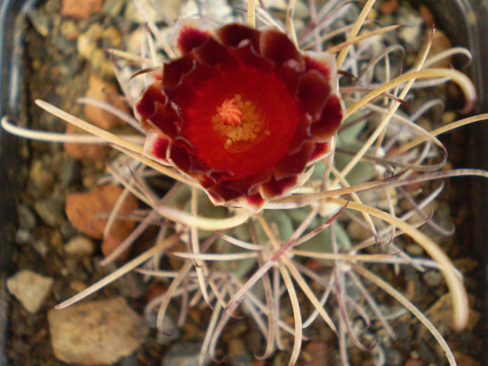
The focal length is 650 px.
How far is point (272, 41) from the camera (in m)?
0.07
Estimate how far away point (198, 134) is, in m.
0.09
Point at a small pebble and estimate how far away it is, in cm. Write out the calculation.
Pixel: (97, 206)
Edge pixels: (67, 196), (131, 230)
Size in the image = sqrt((131 - 67)**2 + (230 - 196)**2) = 72 px
True size ~ 1.3 cm
Depth = focal length * true size / size in the image = 650 * 1.3 / 72 = 11.7 cm
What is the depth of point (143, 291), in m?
0.12
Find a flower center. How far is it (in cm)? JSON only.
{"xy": [239, 124], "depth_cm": 8.8}
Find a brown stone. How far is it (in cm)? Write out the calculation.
Pixel: (95, 332)
Edge pixels: (51, 335), (147, 327)
Size in the image = sqrt((147 - 51)**2 + (335 - 327)**2) = 96 px
True size ~ 1.7 cm
Depth = focal length * true size / size in the image = 650 * 1.7 / 96 = 11.5 cm
